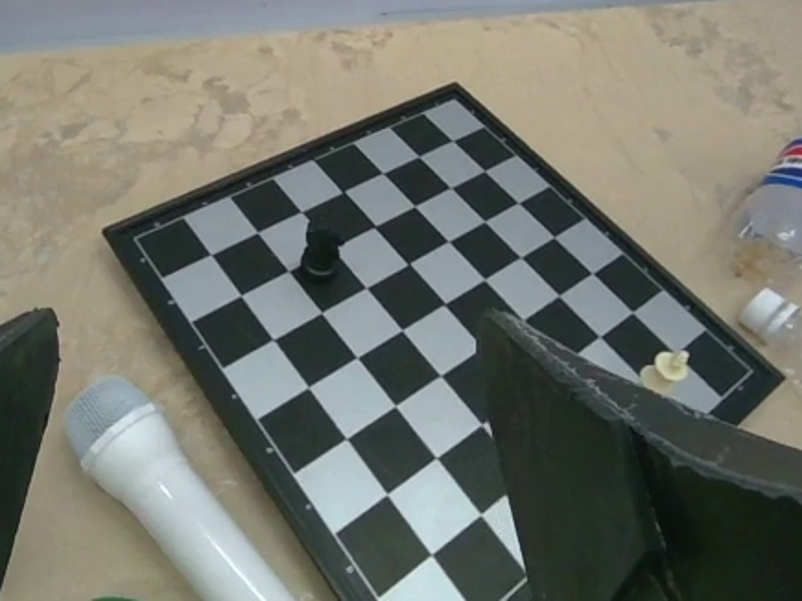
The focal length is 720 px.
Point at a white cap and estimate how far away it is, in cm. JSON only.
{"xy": [769, 308], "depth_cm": 47.8}
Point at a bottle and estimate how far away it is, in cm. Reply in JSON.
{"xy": [786, 220], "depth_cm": 49.9}
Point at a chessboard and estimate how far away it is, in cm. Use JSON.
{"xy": [343, 382], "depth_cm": 40.9}
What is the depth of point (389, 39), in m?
0.658
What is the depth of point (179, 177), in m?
0.518
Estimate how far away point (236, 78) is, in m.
0.595
